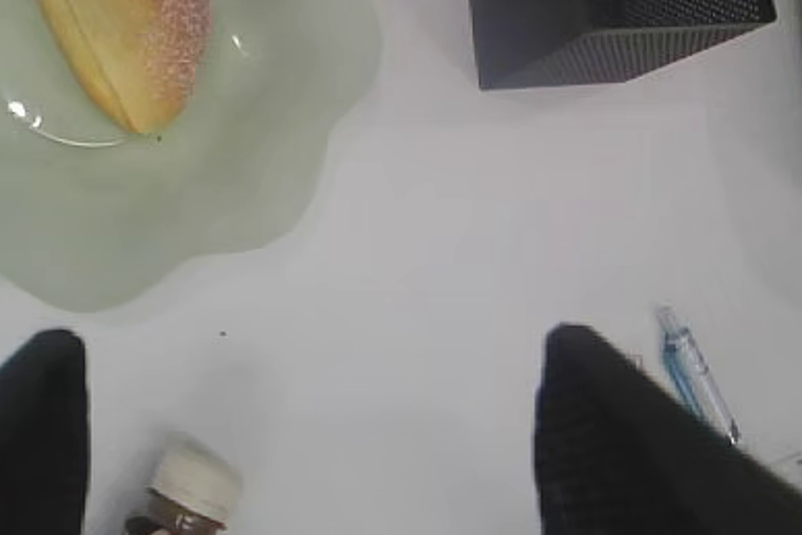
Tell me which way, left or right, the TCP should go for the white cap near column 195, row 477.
left

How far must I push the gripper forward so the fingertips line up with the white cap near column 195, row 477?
202 millimetres

